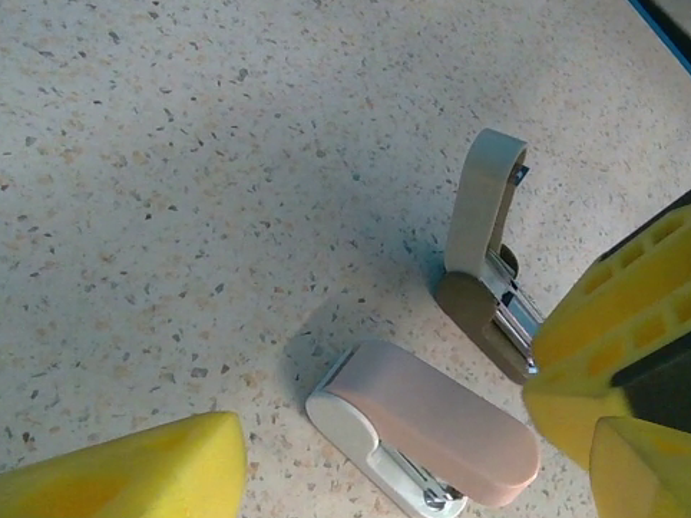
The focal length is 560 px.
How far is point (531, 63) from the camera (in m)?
0.354
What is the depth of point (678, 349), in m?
0.107
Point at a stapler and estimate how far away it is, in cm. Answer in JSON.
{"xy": [423, 432], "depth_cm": 15.9}
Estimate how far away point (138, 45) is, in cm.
20.3
